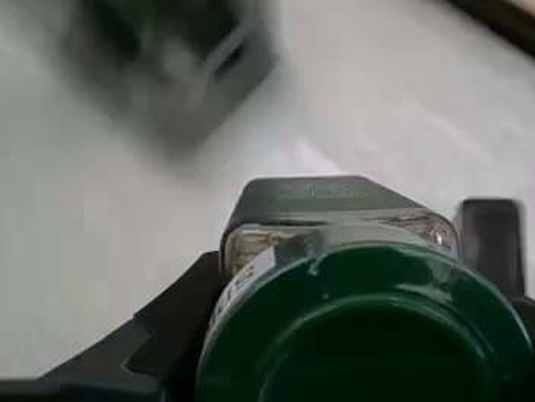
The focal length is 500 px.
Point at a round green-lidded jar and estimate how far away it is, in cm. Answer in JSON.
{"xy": [366, 366], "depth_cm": 6.3}
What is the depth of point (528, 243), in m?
0.324
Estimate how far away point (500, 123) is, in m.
0.355
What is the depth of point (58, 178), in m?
0.413
